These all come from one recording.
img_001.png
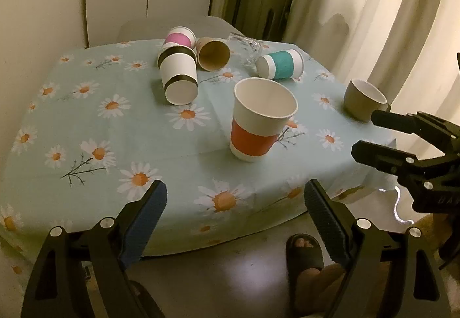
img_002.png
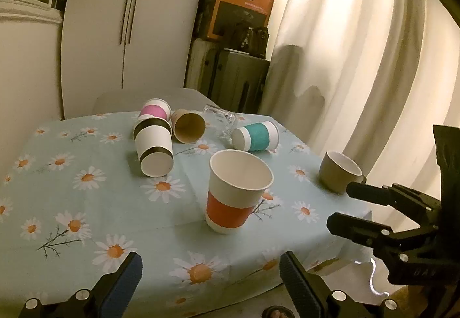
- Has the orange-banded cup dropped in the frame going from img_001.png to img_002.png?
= yes
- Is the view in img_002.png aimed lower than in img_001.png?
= no
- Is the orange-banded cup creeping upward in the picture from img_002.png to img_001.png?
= yes
